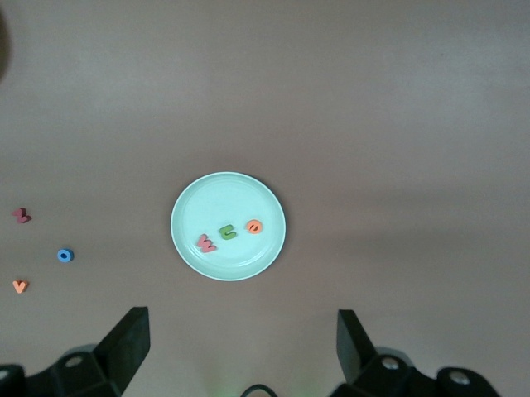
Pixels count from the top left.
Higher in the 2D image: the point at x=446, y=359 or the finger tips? The finger tips.
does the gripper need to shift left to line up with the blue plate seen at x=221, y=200 Yes.
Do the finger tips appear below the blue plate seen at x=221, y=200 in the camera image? Yes.
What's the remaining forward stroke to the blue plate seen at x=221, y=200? About 41 cm.
